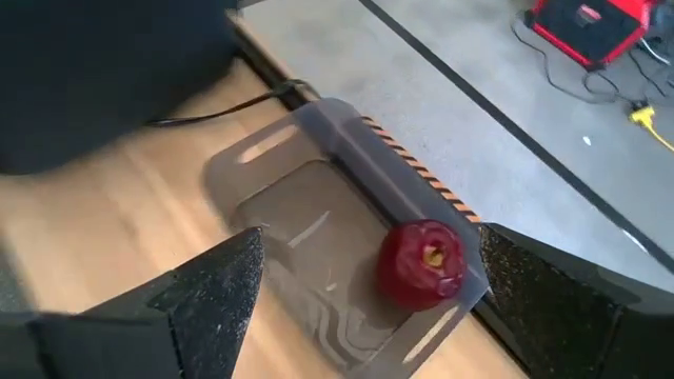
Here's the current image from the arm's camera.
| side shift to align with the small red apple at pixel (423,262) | 5.0 cm right |
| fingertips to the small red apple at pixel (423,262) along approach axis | 10.8 cm |
